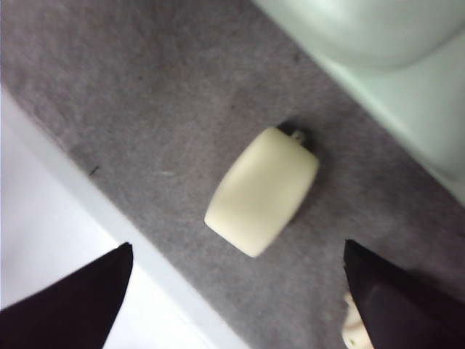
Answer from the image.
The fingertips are 6.4cm off the floor.
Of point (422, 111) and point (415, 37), point (415, 37) is higher.
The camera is 17.8cm above the floor.
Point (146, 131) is 0.0cm above the floor.
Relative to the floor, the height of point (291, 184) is 3.6cm.
